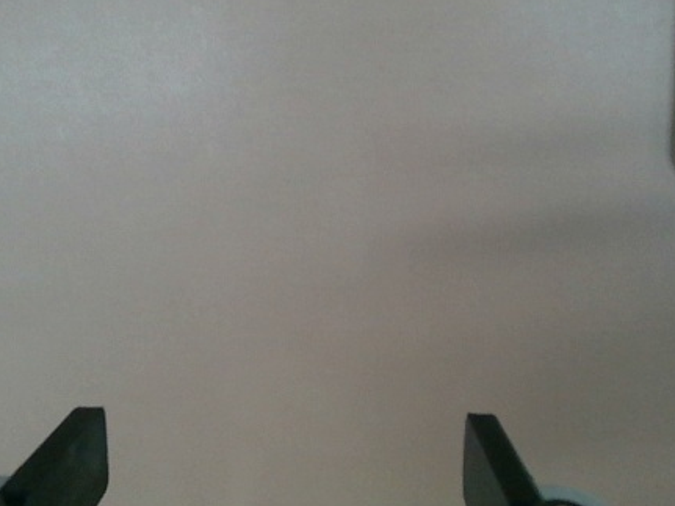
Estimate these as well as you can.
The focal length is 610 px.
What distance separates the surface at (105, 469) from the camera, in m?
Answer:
0.154 metres
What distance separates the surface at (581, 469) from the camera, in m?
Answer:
0.687 metres
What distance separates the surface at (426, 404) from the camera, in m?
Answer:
0.665 metres
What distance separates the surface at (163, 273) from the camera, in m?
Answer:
0.624 metres
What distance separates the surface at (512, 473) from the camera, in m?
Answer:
0.124 metres
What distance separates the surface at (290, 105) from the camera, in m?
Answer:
0.585 metres
